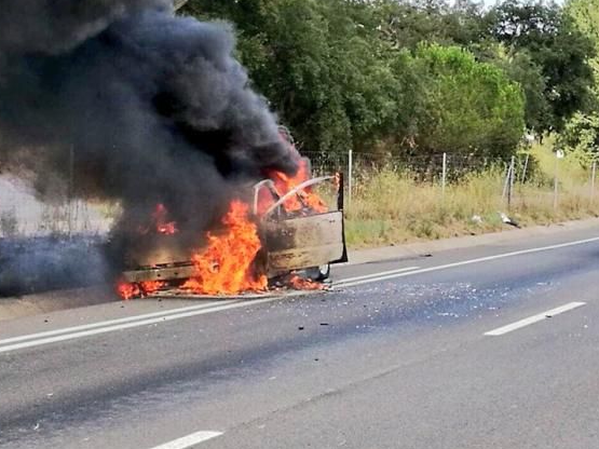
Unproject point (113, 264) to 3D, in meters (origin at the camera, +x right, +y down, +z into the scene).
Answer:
(-2.29, 0.50, 13.59)

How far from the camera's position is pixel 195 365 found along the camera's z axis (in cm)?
831

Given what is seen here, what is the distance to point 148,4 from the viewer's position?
13103 millimetres

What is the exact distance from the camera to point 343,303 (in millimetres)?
12132

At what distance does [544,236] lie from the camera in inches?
991

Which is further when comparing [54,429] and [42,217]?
[42,217]

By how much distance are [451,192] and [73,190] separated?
1397 centimetres

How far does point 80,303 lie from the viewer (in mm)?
12007

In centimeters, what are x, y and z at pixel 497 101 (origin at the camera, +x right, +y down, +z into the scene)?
(632, -392, 3503)

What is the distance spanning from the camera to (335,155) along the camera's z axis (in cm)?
2371

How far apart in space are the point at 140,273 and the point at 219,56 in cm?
285

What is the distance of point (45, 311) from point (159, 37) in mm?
3651

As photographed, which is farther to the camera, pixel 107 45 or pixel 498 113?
pixel 498 113

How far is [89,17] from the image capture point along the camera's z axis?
40.3 ft

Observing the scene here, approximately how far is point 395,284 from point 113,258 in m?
3.65

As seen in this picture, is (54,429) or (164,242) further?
(164,242)

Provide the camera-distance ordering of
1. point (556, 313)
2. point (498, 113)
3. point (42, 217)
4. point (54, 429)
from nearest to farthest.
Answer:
point (54, 429)
point (556, 313)
point (42, 217)
point (498, 113)

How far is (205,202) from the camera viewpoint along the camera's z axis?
41.9 feet

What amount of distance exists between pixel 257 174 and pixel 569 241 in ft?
39.3

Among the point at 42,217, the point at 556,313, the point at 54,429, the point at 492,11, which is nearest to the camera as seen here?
the point at 54,429

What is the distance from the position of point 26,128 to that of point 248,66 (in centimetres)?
1235

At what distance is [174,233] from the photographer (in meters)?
12.9

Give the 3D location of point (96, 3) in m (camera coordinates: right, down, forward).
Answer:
(-2.26, -2.46, 12.26)
